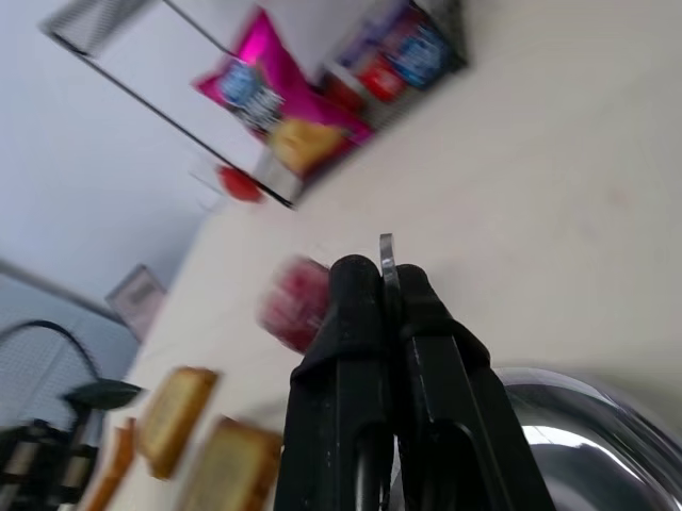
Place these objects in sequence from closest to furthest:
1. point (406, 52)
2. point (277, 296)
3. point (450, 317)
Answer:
point (450, 317), point (277, 296), point (406, 52)

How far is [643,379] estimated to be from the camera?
0.174 m

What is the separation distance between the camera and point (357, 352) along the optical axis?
2.52 inches

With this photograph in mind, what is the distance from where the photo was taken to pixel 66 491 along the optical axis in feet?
1.040

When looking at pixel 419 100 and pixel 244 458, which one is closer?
pixel 244 458

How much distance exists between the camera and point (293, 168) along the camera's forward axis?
614 millimetres

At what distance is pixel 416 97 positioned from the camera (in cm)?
50.2

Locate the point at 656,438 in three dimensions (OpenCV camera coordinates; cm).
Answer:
(11.0, 6.3, 14.1)

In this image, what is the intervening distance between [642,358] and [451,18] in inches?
17.41

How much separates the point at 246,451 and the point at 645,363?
0.292 meters

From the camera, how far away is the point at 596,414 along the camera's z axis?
0.519ft

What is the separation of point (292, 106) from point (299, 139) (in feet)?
0.147

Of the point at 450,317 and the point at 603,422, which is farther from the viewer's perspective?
the point at 603,422

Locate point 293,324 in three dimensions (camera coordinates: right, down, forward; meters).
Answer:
(-0.028, 0.045, 0.274)

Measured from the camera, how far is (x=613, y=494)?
0.476 ft

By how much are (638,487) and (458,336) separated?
124 mm

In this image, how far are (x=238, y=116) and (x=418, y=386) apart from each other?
564 millimetres

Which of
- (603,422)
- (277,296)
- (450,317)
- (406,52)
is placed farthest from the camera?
(406,52)

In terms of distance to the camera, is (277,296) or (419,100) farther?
(419,100)

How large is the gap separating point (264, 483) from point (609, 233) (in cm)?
28.7

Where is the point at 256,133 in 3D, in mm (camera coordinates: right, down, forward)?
(-112, -170, 579)

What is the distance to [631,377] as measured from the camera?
0.178 meters

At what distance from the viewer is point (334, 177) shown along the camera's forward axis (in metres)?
0.583
